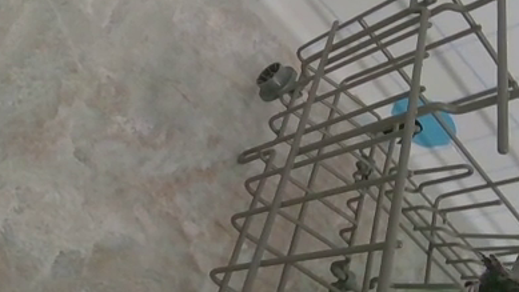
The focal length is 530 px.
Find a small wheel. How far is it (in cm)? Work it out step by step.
Location: (278, 79)
Endpoints: (259, 89), (294, 70)
Span in pixels = √((294 - 259)² + (89 - 70)²) = 40 px
Physical span ≈ 3.2 cm
Distance = focal length · physical span / span in pixels = 530 · 3.2 / 40 = 42.4 cm
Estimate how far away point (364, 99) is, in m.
0.593
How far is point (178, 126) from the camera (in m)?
0.380
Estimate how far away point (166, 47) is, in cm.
39.7
